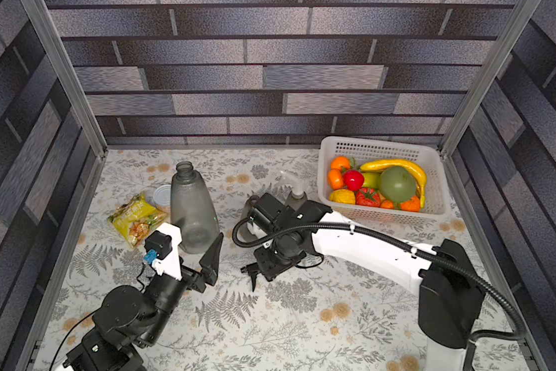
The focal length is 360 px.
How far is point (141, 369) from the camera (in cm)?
69.0
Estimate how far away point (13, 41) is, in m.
0.825
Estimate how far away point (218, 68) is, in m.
1.051
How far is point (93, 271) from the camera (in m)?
0.949
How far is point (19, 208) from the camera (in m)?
0.850
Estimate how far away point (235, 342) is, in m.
0.842
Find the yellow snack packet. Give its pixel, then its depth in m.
(134, 219), 1.005 m
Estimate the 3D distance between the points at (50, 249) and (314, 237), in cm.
77.0
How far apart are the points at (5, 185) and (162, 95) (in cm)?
49.7
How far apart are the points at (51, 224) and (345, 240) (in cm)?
82.4
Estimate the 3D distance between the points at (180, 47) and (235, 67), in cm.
16.1
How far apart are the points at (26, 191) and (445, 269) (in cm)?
90.9
